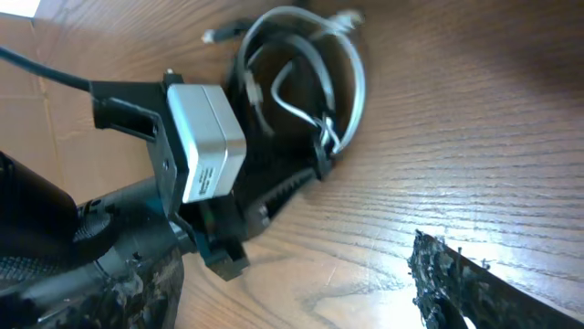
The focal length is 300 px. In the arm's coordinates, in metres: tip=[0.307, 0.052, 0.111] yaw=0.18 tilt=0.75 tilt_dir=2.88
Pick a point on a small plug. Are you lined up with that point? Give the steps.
Small plug: at (212, 37)
Going straight down, the gripper lands at: (415, 199)
Error right in the picture ~ -0.204 m
Error up in the picture ~ 0.134 m
Picture right, in the arm's axes = (cos(yaw), sin(yaw)) = (cos(0.18), sin(0.18)) = (0.984, 0.179)
Picture up, in the arm's axes = (-sin(yaw), cos(yaw)) = (-0.179, 0.984)
Move = error right * picture right + error up * picture up = -0.204 * (0.984, 0.179) + 0.134 * (-0.179, 0.984) = (-0.225, 0.095) m
New position = tip + move = (0.307, 0.052) + (-0.225, 0.095) = (0.082, 0.147) m
Length of the move = sqrt((-0.225)**2 + 0.095**2) = 0.244 m
Lined up (within 0.02 m)? 0.244 >= 0.02, so no
